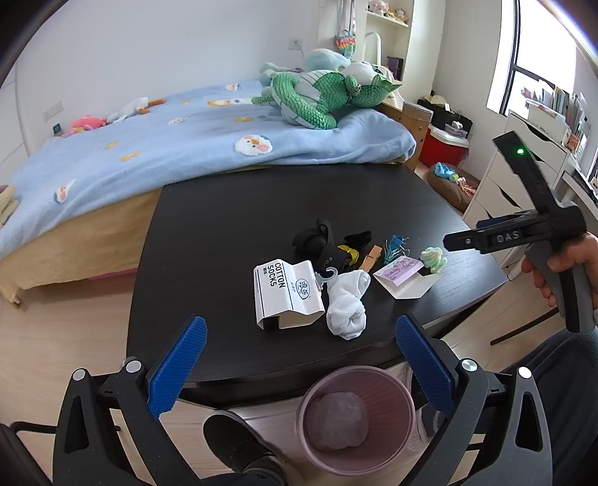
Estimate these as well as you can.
Q1. Find the real distance, not the image one, between the black table at pixel [232, 209] and the white card sleeve at pixel [288, 295]. In inches, please. Roughly is fine.
A1. About 8 inches.

Q2. Distance of the white card sleeve at pixel [288, 295] from the lens in inches? Roughly is fine.
A2. Maybe 8 inches.

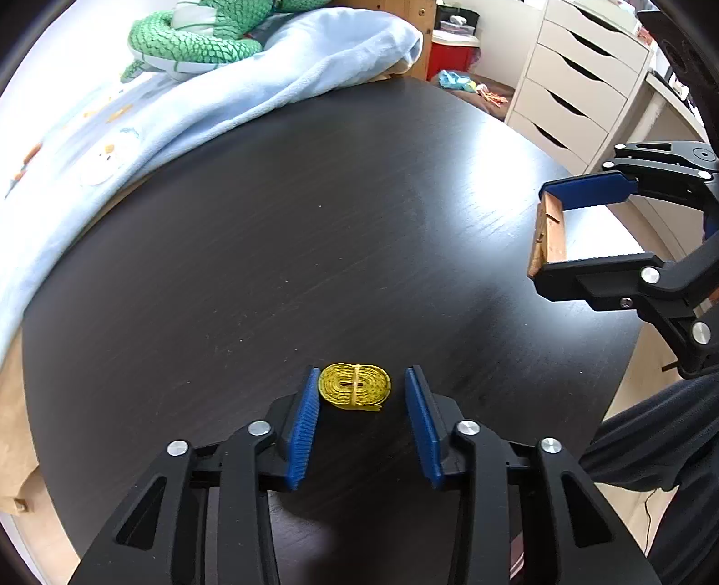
Q3. Find the real distance, not the image one, between pixel [324, 101] and the yellow coil at pixel [354, 385]. In inches, please. Roughly is fine.
A3. About 11 inches.

Q4. Distance of the yellow coil at pixel [354, 385] from the lens in inches? Roughly is fine.
A4. Maybe 4 inches.

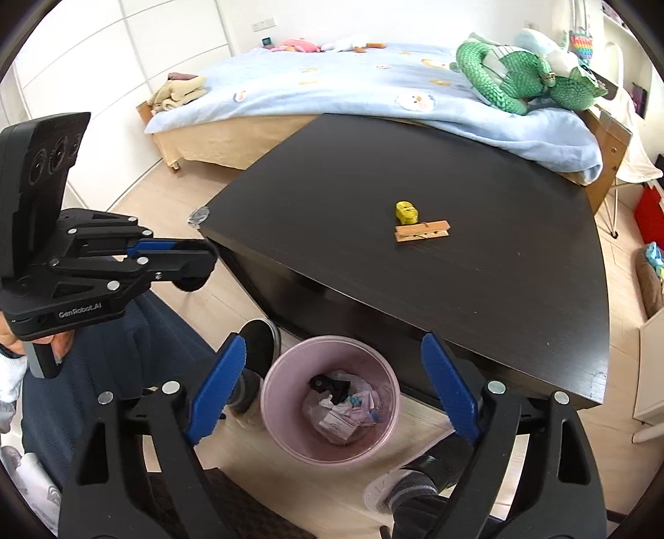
Q5. Find the real distance, not the image one, between the black table at pixel [498, 282] and the bin at pixel [286, 419]. In inches, please. Roughly is fine.
A5. About 16 inches.

Q6. Distance of the black table at pixel [498, 282] from the lens in inches? Roughly is fine.
A6. Maybe 9 inches.

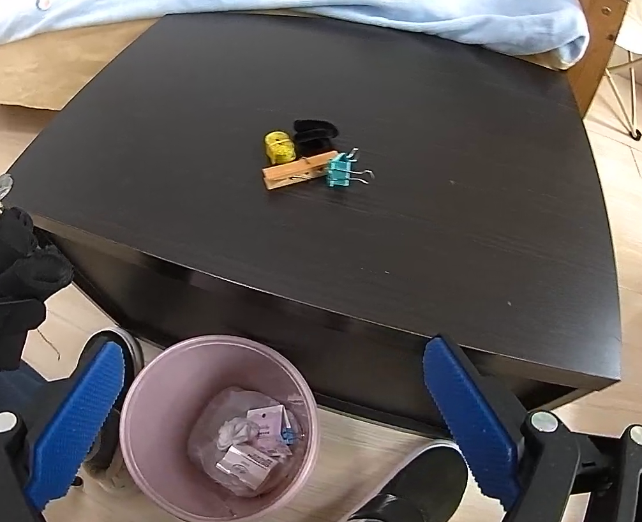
Q7. Find the real distance, not the image one, between the bin at pixel [170, 485] and pixel [414, 201]. In inches, please. Roughly is fine.
A7. About 16 inches.

Q8. Distance of the bin at pixel [170, 485] from the lens in inches? Roughly is fine.
A8. Maybe 15 inches.

